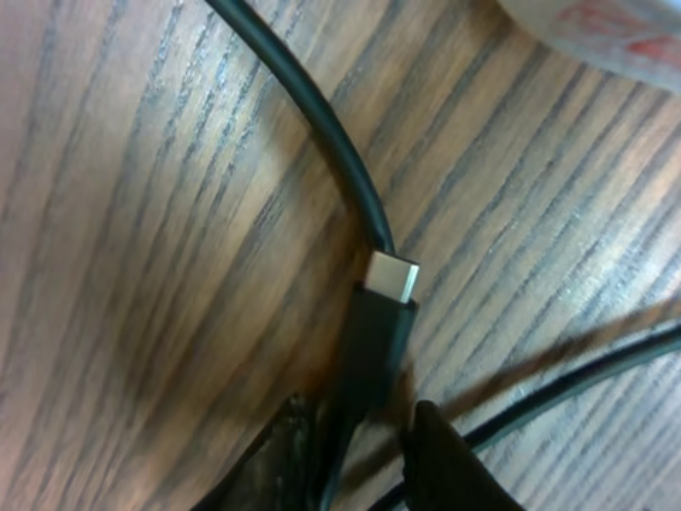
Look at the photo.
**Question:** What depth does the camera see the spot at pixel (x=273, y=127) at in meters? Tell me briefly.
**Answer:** It's about 0.088m away.

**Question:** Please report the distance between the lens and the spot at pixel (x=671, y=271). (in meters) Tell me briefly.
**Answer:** Somewhere near 0.093m.

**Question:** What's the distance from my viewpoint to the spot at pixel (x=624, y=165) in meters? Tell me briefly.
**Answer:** Looks like 0.088m.

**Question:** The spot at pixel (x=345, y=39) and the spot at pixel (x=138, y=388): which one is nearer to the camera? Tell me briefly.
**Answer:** The nearer one is the spot at pixel (x=345, y=39).

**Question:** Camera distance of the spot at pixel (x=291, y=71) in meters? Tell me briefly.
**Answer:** 0.081m or so.

